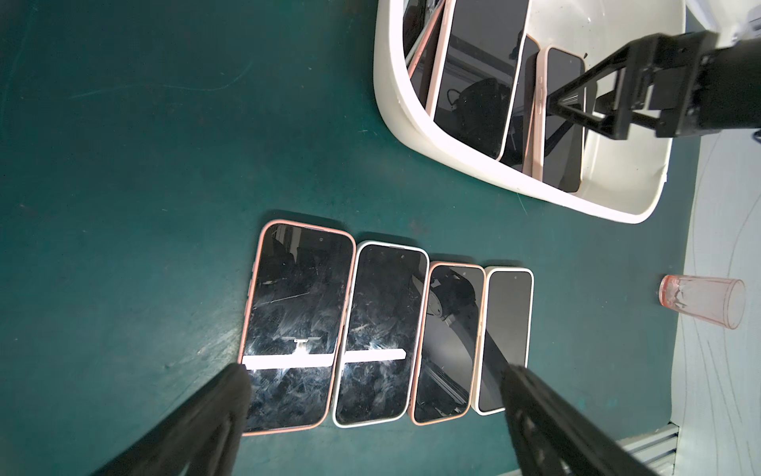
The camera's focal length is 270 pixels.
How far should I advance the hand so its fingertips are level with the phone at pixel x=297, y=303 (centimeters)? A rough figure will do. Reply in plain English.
Measured along the approach axis, the fingertips are short of the phone at pixel x=297, y=303 by 10 centimeters.
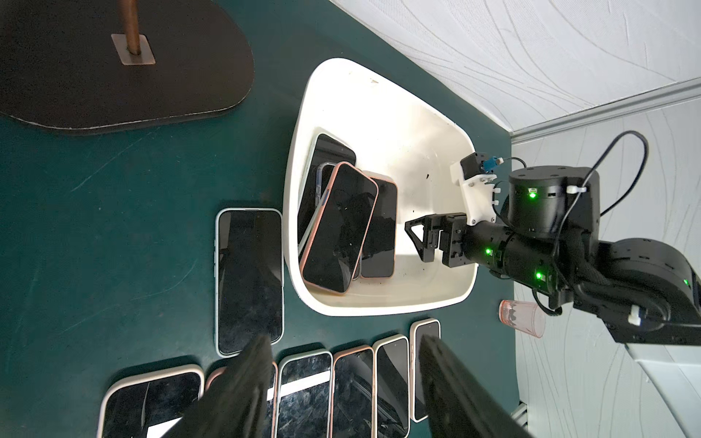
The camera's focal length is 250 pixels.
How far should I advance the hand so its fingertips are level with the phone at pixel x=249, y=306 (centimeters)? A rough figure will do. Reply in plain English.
Measured along the approach axis, the fingertips are short of the phone at pixel x=249, y=306 by 14 centimeters.
